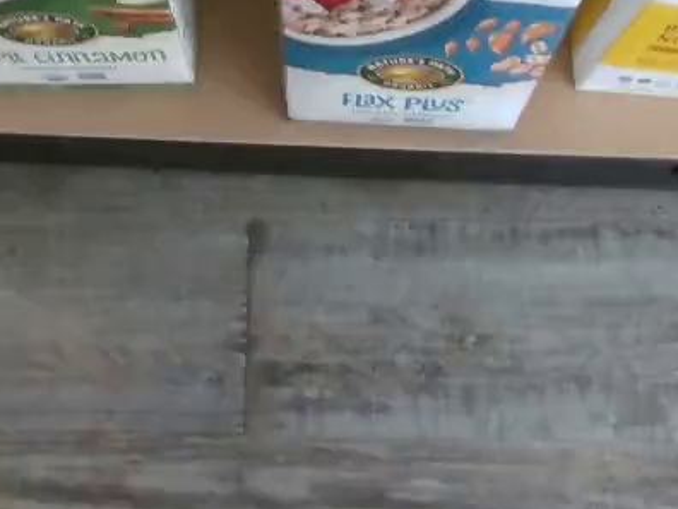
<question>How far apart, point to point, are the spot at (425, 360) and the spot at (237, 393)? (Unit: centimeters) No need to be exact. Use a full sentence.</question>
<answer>The straight-line distance between the spot at (425, 360) and the spot at (237, 393) is 12 cm.</answer>
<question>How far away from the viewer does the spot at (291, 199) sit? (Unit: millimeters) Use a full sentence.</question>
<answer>Measured from the camera, the spot at (291, 199) is 648 mm away.</answer>
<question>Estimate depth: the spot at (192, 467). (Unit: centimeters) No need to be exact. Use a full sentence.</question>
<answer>The spot at (192, 467) is at a depth of 62 cm.</answer>
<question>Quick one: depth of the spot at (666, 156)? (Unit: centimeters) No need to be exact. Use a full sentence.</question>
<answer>In this image, the depth of the spot at (666, 156) is roughly 58 cm.</answer>
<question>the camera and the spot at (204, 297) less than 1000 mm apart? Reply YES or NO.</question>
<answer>YES.</answer>
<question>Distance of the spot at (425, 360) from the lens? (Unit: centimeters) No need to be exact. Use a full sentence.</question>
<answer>The distance from the camera to the spot at (425, 360) is 63 cm.</answer>
